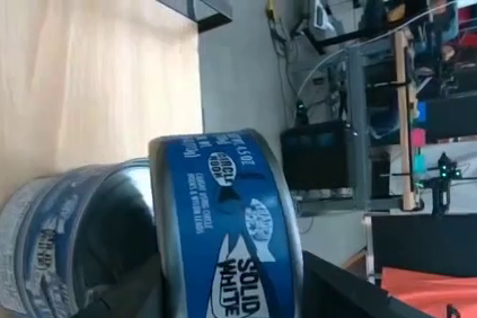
Say the move that gets the fingers lined up with the blue tuna tin located at (x=223, y=248). Answer: left 0.6 cm, up 1.5 cm
